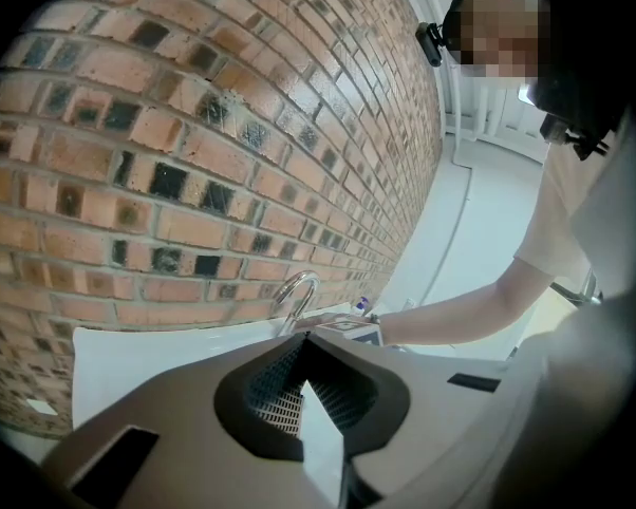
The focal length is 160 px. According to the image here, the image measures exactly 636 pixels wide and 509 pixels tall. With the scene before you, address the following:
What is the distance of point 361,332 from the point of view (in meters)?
0.172

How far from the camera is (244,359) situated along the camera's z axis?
0.068 meters

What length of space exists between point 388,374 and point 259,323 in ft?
1.480

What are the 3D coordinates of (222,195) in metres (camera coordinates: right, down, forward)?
(-0.156, -0.097, 0.226)

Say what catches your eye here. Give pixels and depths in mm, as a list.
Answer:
- faucet (304, 300): 421 mm

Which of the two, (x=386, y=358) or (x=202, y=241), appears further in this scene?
(x=202, y=241)

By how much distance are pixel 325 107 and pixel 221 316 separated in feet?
1.749

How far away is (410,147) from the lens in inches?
25.68

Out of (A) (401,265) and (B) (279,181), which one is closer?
(B) (279,181)

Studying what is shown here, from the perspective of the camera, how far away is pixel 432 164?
1125 millimetres

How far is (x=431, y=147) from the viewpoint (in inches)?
37.03

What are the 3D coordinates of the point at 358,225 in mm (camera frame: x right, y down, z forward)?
(155, -110, 591)

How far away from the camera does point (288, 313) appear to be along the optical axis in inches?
20.58

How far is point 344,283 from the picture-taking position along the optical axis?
0.750 metres

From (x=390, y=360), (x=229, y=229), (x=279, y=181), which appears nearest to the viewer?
(x=390, y=360)

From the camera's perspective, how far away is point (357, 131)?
367 mm

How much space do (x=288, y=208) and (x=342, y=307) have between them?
26.19 inches

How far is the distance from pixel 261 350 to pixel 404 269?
5.422 ft
